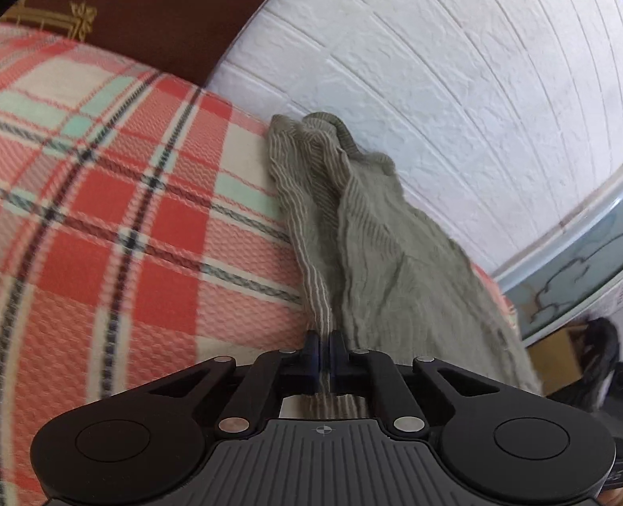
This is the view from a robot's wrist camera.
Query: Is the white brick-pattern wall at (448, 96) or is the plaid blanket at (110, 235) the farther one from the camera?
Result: The white brick-pattern wall.
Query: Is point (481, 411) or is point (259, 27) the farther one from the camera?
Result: Point (259, 27).
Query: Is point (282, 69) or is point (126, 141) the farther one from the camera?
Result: Point (282, 69).
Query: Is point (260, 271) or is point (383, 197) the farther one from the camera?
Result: Point (383, 197).
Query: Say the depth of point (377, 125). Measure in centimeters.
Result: ~37.6 cm.
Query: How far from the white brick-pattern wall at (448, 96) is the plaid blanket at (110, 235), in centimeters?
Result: ~42.2 cm.
